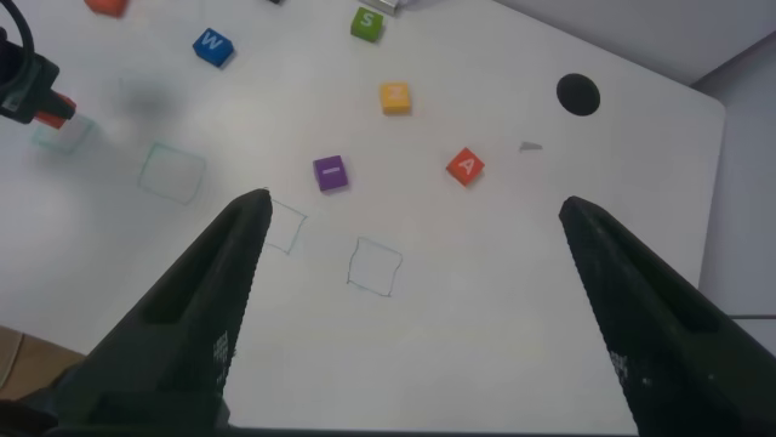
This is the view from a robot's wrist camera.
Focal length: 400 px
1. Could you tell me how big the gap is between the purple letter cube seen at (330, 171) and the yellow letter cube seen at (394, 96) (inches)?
3.0 in.
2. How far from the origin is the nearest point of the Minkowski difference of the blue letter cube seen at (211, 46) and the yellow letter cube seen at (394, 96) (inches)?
6.6 in.
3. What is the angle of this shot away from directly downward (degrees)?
16°.
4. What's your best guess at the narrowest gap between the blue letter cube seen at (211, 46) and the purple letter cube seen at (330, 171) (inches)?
6.0 in.
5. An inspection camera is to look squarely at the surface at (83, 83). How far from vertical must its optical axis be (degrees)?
0°.
